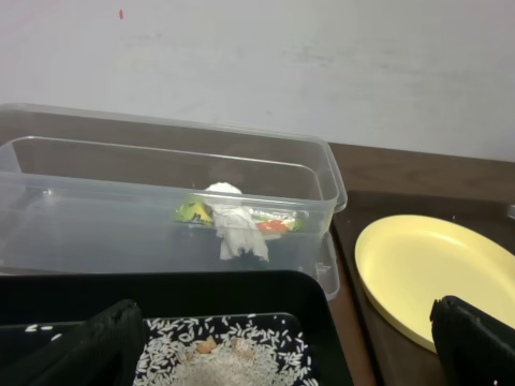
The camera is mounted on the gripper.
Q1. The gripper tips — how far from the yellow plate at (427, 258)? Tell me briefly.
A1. From the fingertips, the distance to the yellow plate at (427, 258) comes to 12.5 in.

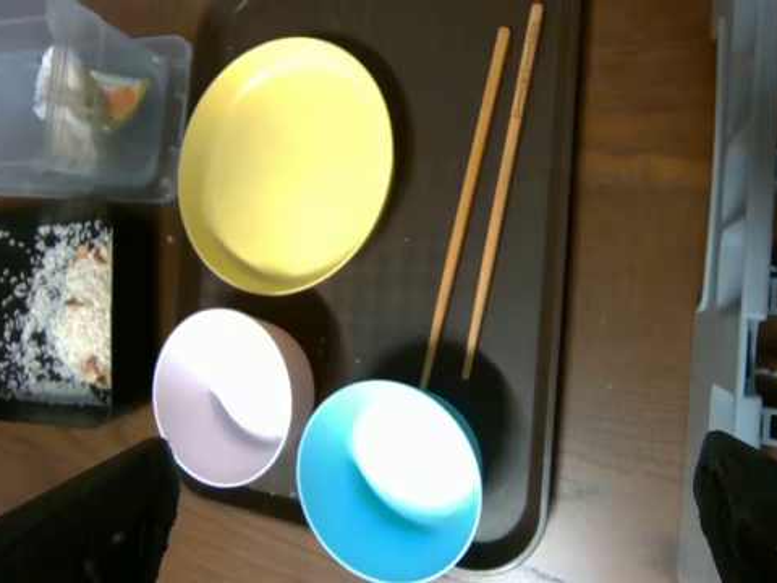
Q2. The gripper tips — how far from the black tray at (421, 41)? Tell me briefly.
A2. From the fingertips, the distance to the black tray at (421, 41) comes to 13.0 in.

